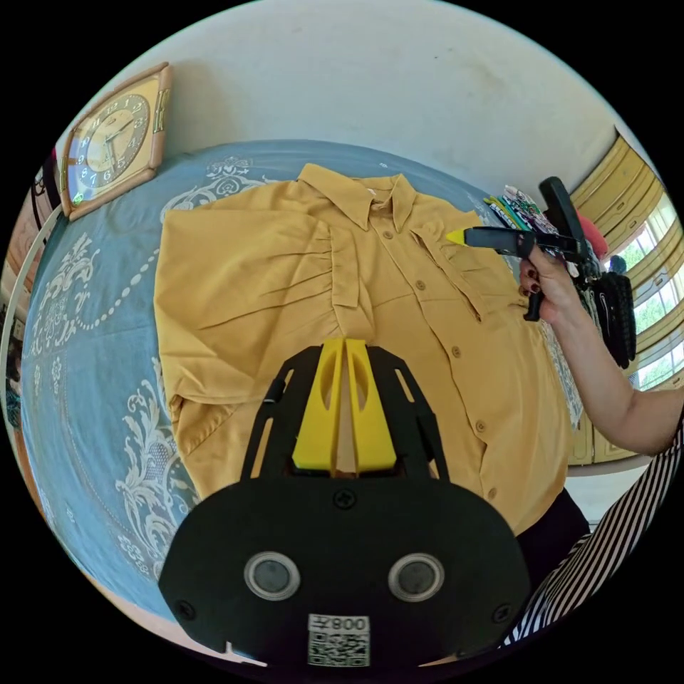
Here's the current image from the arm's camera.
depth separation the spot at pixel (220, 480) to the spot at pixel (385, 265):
13.5 centimetres
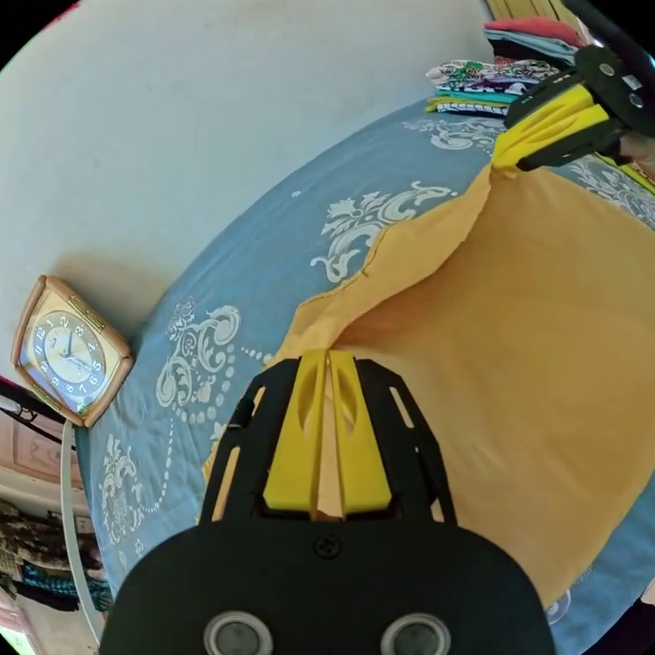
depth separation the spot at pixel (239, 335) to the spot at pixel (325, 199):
8.3 centimetres
